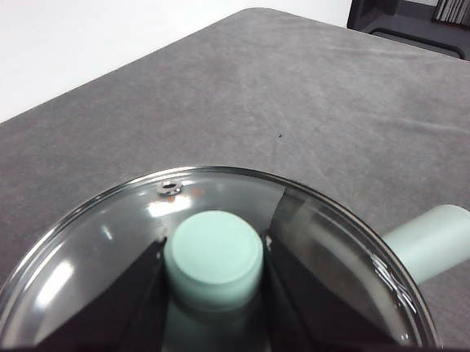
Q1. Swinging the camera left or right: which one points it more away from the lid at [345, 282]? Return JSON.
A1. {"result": "left"}

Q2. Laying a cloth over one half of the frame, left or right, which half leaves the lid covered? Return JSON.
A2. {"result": "right"}

